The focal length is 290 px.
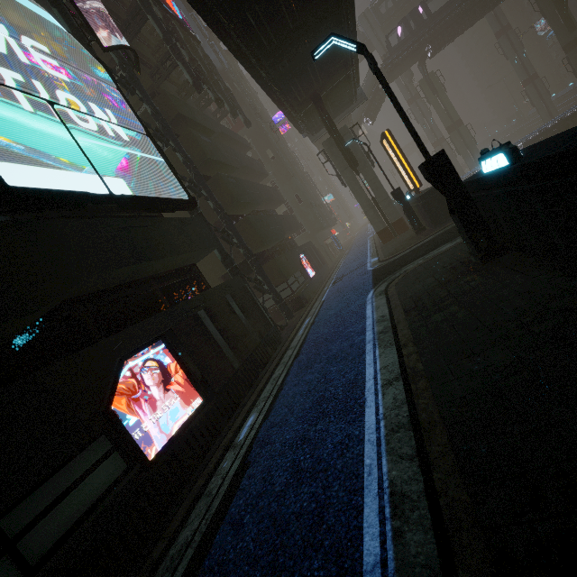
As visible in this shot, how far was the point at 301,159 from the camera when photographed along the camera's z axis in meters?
78.4

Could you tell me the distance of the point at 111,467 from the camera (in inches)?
214

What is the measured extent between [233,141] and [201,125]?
226 inches

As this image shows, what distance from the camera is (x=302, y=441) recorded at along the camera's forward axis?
16.7ft

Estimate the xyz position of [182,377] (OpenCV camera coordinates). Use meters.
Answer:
(-2.71, 2.27, 7.38)

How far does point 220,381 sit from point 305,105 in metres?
18.9

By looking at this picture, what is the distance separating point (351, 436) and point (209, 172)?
18.4 metres

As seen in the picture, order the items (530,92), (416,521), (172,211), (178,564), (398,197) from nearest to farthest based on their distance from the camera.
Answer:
(416,521) → (178,564) → (172,211) → (398,197) → (530,92)

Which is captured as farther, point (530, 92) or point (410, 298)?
point (530, 92)

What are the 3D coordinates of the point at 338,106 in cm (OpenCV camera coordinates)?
(398, -1444, 2294)

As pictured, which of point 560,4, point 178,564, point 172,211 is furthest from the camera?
point 560,4

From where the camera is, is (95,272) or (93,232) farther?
(93,232)

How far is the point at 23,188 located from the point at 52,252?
54.7 inches

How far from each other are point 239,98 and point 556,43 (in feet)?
300

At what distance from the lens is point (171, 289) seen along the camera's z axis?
10695mm

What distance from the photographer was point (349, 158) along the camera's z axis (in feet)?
68.9

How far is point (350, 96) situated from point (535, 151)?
69.9 ft

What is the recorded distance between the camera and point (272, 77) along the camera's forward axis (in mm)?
14516

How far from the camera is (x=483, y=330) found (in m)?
4.89

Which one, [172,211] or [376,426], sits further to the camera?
[172,211]

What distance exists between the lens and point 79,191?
7191mm

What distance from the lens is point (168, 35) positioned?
1752cm

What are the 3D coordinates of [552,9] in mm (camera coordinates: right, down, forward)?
(34192, -36179, 37406)
